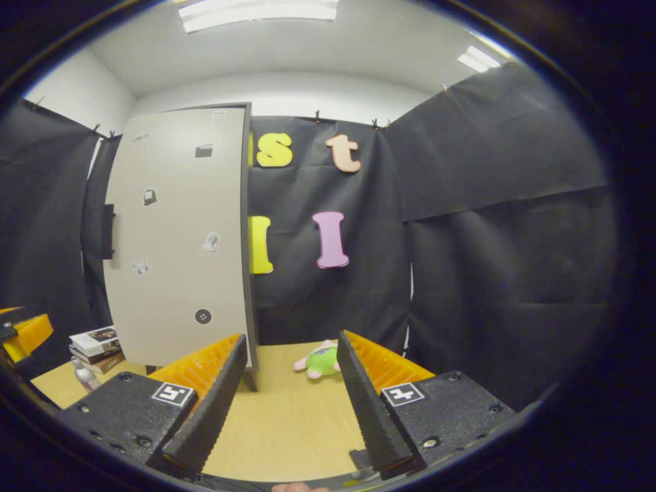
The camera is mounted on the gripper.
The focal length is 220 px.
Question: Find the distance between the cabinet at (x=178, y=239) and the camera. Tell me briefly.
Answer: Roughly 40.6 cm from the viewpoint.

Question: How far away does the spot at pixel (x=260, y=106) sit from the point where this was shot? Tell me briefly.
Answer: 107.4 cm from the camera.

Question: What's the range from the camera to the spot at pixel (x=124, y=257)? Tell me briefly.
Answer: Somewhere near 34.7 cm.

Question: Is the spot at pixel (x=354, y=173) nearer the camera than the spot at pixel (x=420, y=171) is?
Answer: No.

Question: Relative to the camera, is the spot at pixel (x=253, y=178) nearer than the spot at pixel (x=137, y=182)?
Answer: No.

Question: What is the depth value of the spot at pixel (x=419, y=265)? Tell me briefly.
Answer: Looks like 101.4 cm.

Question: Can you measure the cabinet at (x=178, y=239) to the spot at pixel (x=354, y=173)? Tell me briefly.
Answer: Around 95.8 cm.

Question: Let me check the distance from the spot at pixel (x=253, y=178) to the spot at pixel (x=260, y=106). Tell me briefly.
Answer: Close to 62.1 cm.

